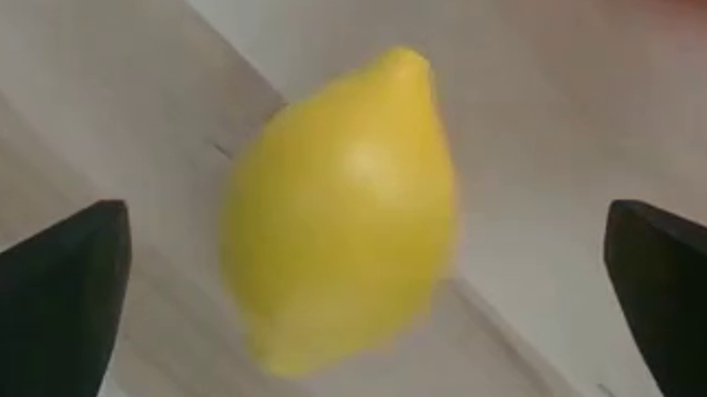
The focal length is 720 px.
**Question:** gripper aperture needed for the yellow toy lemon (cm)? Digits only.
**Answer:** 4.4

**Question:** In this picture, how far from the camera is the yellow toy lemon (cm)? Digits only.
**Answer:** 12.1

